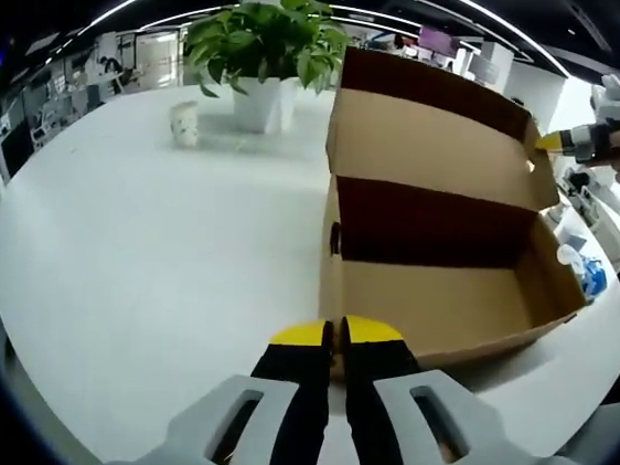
depth of the spot at pixel 183,357 ... 16cm
sensor-to-spot at pixel 151,129 distance ... 49cm
the spot at pixel 183,357 / the spot at pixel 286,324 distance ... 10cm
measured depth of the spot at pixel 306,92 ... 82cm
nearer the camera, the spot at pixel 405,313 or the spot at pixel 224,143 ... the spot at pixel 405,313
the spot at pixel 286,324 distance from viewpoint ... 20cm
